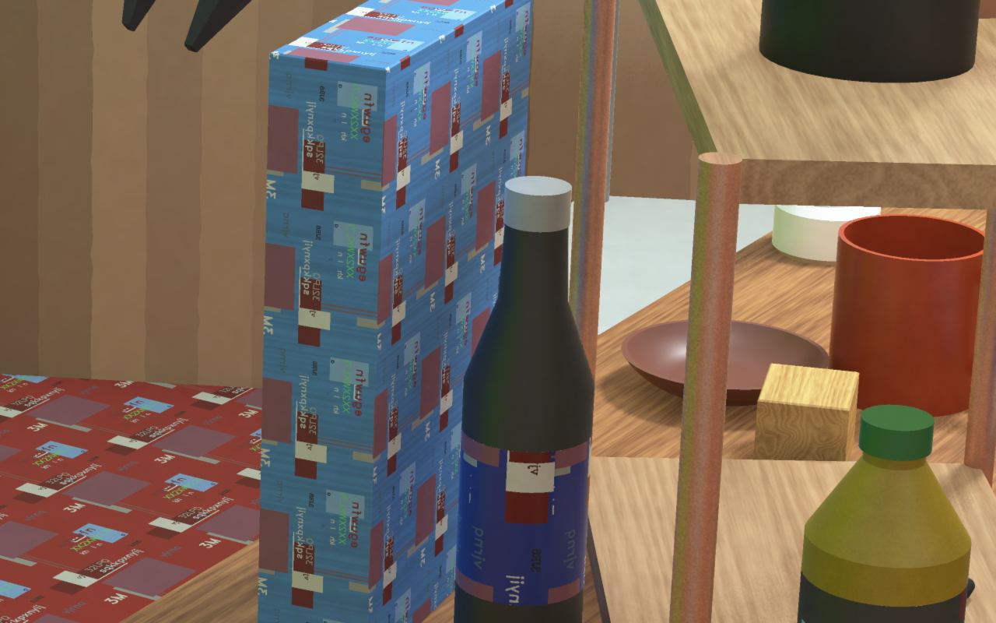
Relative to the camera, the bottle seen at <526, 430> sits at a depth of 1.5 m.
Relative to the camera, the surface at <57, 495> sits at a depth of 3.9 m.
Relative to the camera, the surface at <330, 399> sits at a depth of 1.6 m.
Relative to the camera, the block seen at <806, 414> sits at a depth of 1.8 m.
